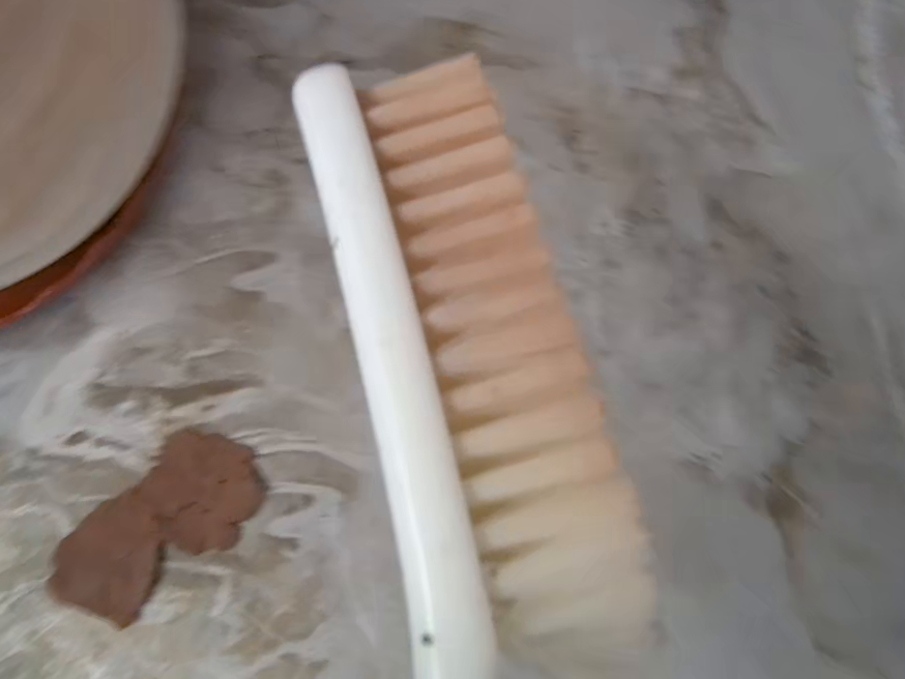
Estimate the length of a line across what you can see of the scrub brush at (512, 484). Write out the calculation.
Physical size ≈ 2.8 cm
Edges: (389, 502), (620, 469)
Size in pixels = sqrt((620 - 389)^2 + (502 - 469)^2) = 233 px
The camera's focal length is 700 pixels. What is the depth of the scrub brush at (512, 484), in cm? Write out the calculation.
Distance from the camera = focal length * physical size / size in pixels = 700 * 2.8 / 233 = 8.4 cm
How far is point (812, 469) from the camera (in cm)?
28.5
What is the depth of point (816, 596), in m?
0.28
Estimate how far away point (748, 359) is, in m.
0.29
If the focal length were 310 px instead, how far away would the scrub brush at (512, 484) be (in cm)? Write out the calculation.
Distance from the camera = focal length * physical size / size in pixels = 310 * 2.8 / 233 = 3.7 cm
